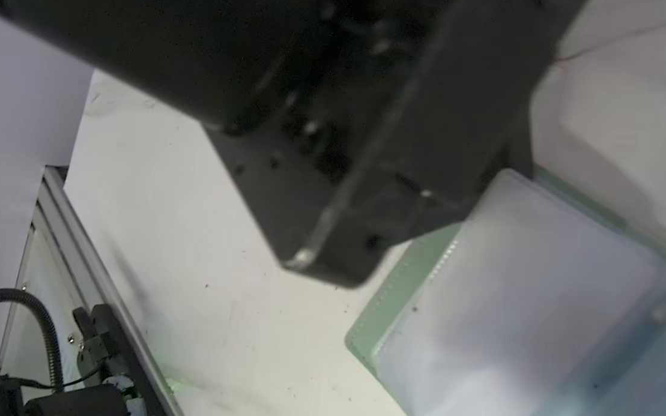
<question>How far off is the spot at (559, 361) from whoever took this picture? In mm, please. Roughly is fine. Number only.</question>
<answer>128</answer>
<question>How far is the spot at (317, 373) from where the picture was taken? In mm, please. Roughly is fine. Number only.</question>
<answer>200</answer>
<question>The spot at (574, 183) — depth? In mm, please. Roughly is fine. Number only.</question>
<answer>136</answer>
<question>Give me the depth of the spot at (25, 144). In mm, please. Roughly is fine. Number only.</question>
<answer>474</answer>
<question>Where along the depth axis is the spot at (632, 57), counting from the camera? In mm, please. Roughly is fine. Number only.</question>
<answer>130</answer>
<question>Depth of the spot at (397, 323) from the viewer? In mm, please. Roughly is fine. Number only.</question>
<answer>173</answer>
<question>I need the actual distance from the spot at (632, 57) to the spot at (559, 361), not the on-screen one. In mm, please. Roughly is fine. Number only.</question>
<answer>96</answer>
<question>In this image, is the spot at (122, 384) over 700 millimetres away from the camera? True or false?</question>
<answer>False.</answer>
